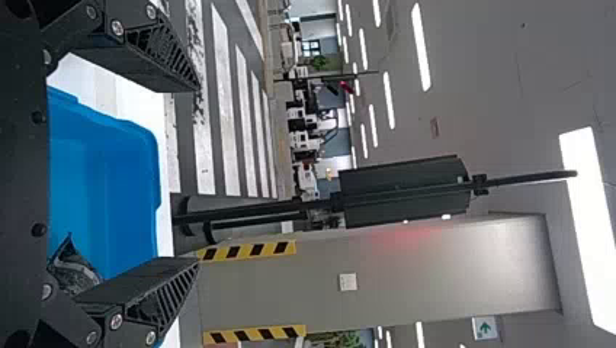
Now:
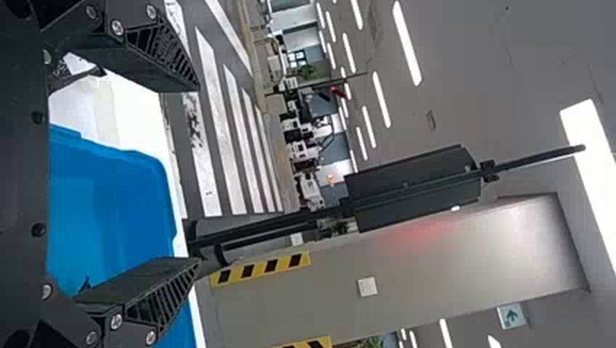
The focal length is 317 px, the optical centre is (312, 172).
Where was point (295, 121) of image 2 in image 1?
[301, 110]
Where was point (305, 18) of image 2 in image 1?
[325, 8]
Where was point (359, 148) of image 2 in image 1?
[361, 145]
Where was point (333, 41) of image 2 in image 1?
[349, 35]
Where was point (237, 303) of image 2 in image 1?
[219, 282]
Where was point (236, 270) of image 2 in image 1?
[222, 249]
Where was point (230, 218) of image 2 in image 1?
[223, 198]
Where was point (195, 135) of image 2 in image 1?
[198, 112]
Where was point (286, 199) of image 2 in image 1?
[282, 186]
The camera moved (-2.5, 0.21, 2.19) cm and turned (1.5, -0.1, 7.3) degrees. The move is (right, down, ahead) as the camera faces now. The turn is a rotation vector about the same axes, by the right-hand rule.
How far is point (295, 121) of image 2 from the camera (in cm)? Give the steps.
Match in image 1: (301, 110)
Lens distortion: small
Without the rotation = (301, 110) rotated by (-1.5, 0.1, -7.3) degrees = (294, 120)
Parallax in x = 294 − 295 = -1 px, too small to triangulate
Depth ≈ 776.1 cm
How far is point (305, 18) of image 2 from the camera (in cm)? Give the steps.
Match in image 1: (325, 8)
Lens distortion: small
Without the rotation = (325, 8) rotated by (-1.5, 0.1, -7.3) degrees = (305, 18)
Parallax in x = 305 − 305 = 0 px, too small to triangulate
Depth ≈ 787.2 cm
